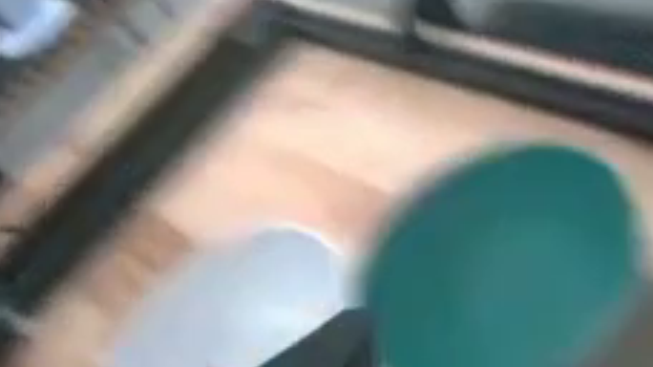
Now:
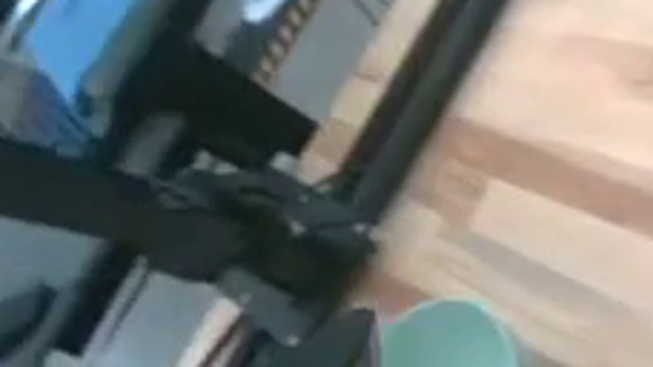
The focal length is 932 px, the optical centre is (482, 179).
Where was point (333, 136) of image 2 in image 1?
[10, 201]
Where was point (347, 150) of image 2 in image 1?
[19, 221]
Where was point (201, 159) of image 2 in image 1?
out of view
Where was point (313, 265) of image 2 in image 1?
out of view
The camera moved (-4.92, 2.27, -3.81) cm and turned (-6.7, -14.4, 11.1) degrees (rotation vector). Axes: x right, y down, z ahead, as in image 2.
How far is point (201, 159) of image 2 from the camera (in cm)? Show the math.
Same point in image 1: out of view, so can't triangulate
Depth ≈ 110.8 cm
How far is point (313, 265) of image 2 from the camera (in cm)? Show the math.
Same point in image 1: out of view, so can't triangulate
Depth ≈ 76.9 cm
